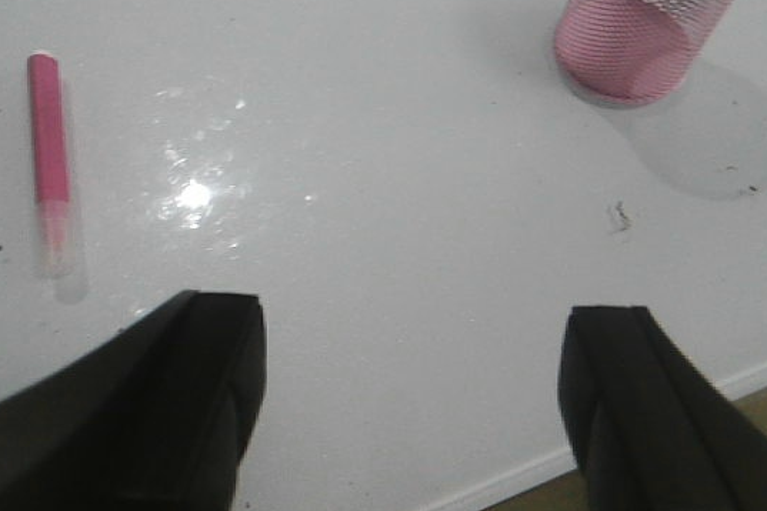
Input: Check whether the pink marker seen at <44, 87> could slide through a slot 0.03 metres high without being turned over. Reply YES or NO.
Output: YES
